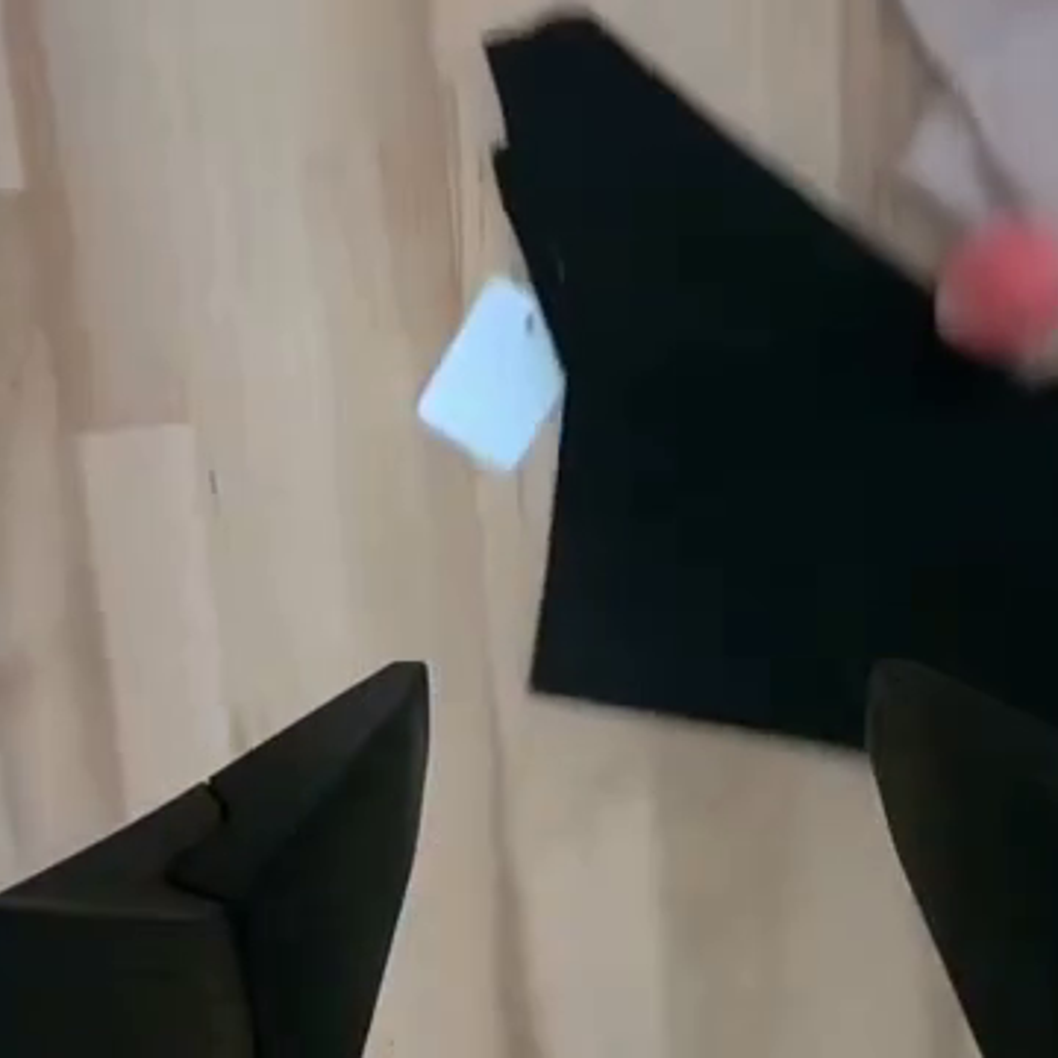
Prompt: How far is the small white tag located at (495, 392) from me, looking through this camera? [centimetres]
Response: 28.7 cm.

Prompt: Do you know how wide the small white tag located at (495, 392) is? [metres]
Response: 0.035 m.

